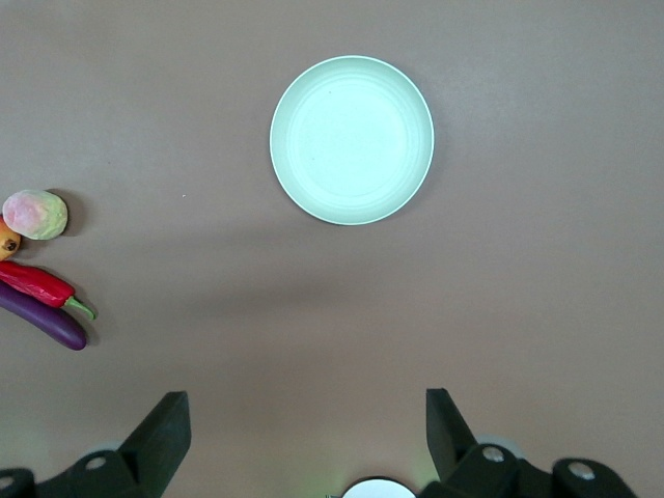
1. Tell me how far into the scene the surface at column 526, row 260 sits, measured from the camera.
[A] 19.0 centimeters [B] 101.9 centimeters [C] 58.3 centimeters [D] 33.3 centimeters
C
2. Tell me how far into the scene the surface at column 241, row 386 sits, measured from the camera.
[A] 288.2 centimeters [B] 138.9 centimeters [C] 66.9 centimeters [D] 598.0 centimeters
C
3. Tell me how far into the scene the surface at column 499, row 190 sits, measured from the camera.
[A] 96.5 centimeters [B] 56.6 centimeters [C] 164.3 centimeters
B
4. Tell me how far into the scene the surface at column 481, row 209 sits, measured from the camera.
[A] 116.3 centimeters [B] 57.4 centimeters
B
